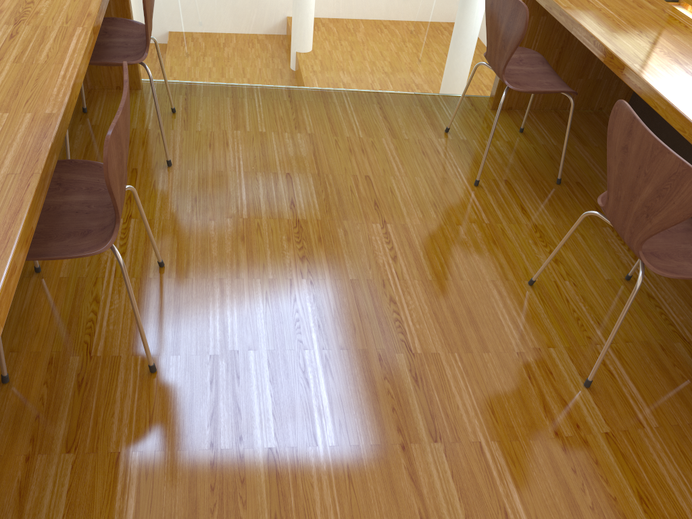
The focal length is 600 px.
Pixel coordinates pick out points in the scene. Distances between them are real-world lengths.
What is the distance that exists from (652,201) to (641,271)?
0.20m

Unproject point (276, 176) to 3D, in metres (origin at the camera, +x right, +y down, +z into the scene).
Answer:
(-0.27, -0.32, 2.31)

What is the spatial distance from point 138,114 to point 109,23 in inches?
15.6

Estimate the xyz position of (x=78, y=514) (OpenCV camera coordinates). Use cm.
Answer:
(-58, 55, 130)

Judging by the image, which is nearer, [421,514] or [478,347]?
[421,514]

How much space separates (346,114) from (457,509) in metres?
1.84

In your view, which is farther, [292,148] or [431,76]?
[431,76]

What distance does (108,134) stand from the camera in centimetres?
116

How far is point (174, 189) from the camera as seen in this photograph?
86.2 inches

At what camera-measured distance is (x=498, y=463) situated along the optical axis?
149 cm

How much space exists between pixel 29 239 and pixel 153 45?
183cm

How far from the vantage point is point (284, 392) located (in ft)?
5.20

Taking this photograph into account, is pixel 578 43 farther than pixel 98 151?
Yes

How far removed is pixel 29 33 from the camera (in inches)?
65.2

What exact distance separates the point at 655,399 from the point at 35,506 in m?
1.60

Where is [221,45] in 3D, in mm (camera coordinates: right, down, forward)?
(-557, -960, 2690)

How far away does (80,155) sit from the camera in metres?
2.29

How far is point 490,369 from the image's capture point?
5.61 ft

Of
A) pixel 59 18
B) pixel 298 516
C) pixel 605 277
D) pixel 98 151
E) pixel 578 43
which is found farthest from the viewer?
pixel 578 43

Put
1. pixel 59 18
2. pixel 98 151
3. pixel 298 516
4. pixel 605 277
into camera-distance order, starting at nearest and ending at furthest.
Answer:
pixel 298 516 → pixel 59 18 → pixel 605 277 → pixel 98 151

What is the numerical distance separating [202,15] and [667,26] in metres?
1.86

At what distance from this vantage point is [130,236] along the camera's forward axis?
1.98 m

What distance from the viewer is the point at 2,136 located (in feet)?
4.19
